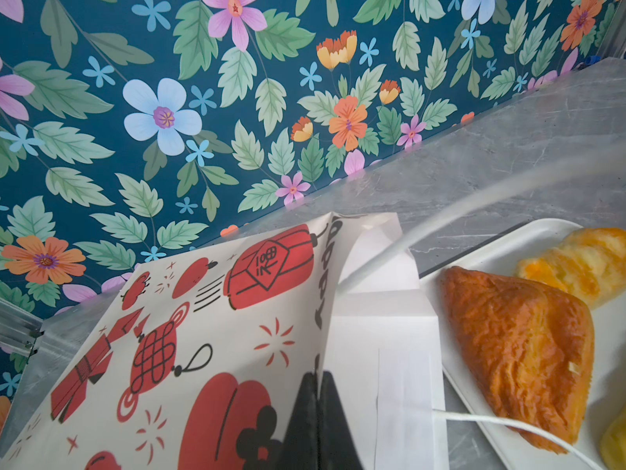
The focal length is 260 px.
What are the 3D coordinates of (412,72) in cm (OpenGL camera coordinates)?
(16.4, 24.7, -42.7)

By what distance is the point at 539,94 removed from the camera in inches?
19.21

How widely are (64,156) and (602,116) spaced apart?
77.4 centimetres

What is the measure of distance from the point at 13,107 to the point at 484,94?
2.284 feet

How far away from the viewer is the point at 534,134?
0.419 meters

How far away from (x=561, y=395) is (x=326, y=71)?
413 millimetres

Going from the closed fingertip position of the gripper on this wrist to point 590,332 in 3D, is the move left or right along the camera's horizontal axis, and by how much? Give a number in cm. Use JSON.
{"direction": "right", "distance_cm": 20.1}

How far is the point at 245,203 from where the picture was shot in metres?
0.448

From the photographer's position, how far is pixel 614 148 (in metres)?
0.362

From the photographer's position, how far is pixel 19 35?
261 mm

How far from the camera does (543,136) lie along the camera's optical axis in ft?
1.354

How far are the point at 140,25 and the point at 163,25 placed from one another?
0.074 feet

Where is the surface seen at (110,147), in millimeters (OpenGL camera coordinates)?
(-254, 102, -339)

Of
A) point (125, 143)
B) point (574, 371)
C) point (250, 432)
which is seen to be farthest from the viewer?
point (125, 143)

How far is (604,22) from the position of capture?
507 millimetres

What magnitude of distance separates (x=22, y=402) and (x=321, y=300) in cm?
45.0

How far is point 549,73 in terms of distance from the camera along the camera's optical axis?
1.733 feet

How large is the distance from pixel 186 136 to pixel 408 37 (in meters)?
0.351

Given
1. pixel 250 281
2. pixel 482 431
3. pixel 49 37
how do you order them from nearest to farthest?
pixel 250 281 → pixel 482 431 → pixel 49 37

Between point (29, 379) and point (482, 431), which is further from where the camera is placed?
point (29, 379)

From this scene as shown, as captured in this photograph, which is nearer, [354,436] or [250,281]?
[354,436]

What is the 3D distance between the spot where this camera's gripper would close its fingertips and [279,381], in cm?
2.2

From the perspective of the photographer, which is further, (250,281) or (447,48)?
(447,48)

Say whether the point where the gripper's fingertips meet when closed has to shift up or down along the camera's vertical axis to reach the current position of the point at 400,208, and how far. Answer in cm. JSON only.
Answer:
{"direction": "up", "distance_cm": 8.9}

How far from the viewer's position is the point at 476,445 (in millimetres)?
202

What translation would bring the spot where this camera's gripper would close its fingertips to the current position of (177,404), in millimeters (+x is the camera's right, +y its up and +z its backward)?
(-66, -23, -32)

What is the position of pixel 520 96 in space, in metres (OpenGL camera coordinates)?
(0.420, 0.260, -0.522)
